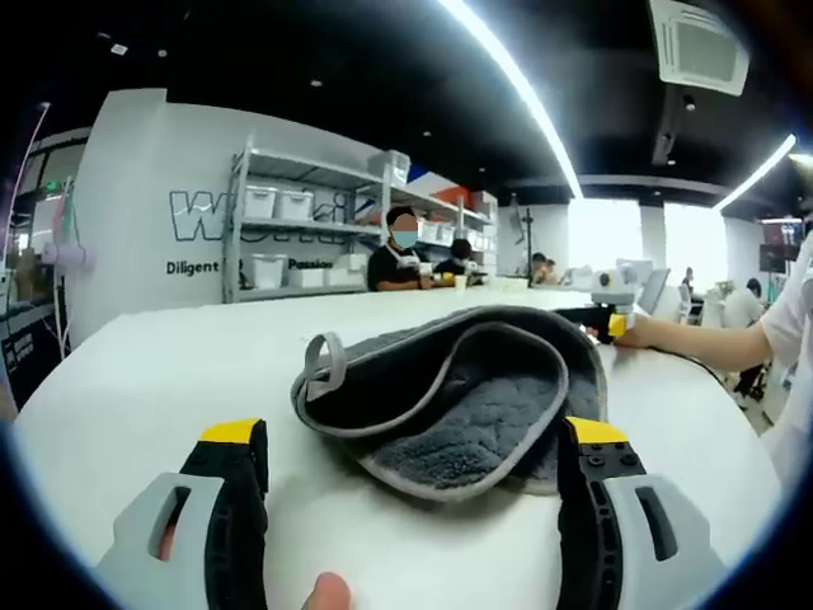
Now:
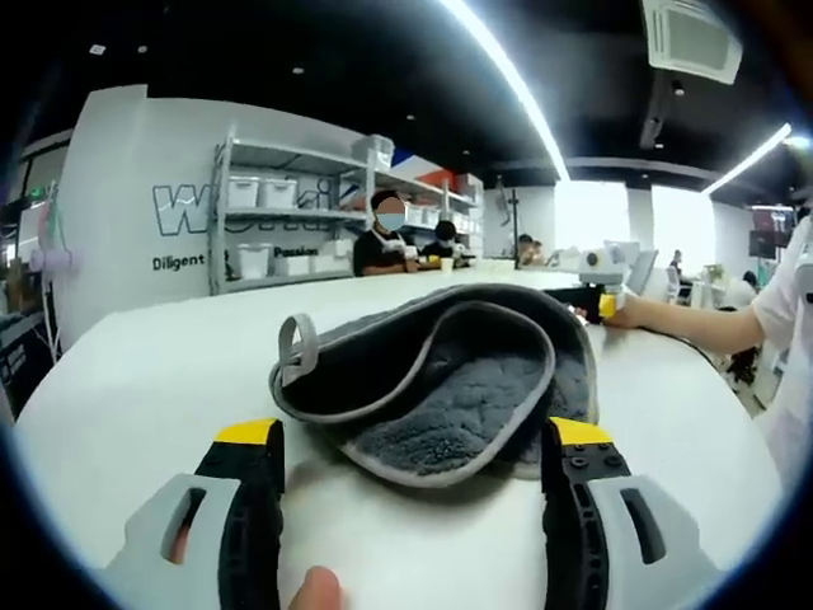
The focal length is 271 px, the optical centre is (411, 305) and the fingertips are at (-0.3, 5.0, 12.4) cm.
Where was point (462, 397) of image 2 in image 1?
[479, 416]
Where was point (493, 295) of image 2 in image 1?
[511, 317]
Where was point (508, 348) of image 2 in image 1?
[523, 369]
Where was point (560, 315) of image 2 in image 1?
[573, 336]
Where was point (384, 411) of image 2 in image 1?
[404, 427]
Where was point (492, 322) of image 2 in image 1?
[508, 342]
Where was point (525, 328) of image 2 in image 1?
[540, 349]
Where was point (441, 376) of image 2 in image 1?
[459, 394]
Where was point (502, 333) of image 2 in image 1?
[518, 354]
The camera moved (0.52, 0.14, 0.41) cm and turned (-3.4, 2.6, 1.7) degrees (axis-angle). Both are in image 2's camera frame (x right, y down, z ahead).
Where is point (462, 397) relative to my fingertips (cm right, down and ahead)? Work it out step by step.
Match in image 1: (479, 416)
Lens distortion: small
Corrected for the turn = (479, 416) rotated by (3.4, -2.6, -1.7) degrees = (468, 395)
Shift in x = 468 - 462 = 6 px, too small to triangulate
Estimated depth: about 13.0 cm
Right of the camera: about 2.6 cm
Down from the camera: about 4.7 cm
Offset = (right, down, depth) - fingertips = (2.6, 4.7, 13.0) - (-0.3, 5.0, 12.4) = (2.9, -0.3, 0.6) cm
Would the fingertips close on that exact spot? maybe
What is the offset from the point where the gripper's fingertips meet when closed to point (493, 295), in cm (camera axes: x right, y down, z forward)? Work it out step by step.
Match in image 1: (511, 317)
Lens distortion: small
Corrected for the turn = (511, 317) rotated by (3.4, -2.6, -1.7) degrees = (497, 298)
Shift in x = 497 - 493 = 4 px, too small to triangulate
Estimated depth: about 17.6 cm
Right of the camera: about 5.5 cm
Down from the camera: about -0.7 cm
Offset = (right, down, depth) - fingertips = (5.5, -0.7, 17.6) - (-0.3, 5.0, 12.4) = (5.8, -5.7, 5.2) cm
Would the fingertips close on that exact spot? no
